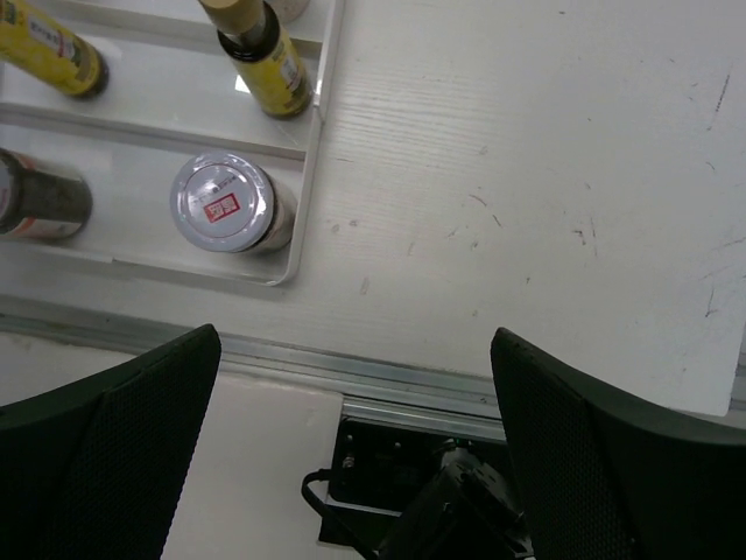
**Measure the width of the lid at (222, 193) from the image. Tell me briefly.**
Looks like 6.2 cm.

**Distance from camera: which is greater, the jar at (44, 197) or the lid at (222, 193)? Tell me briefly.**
Farther: the jar

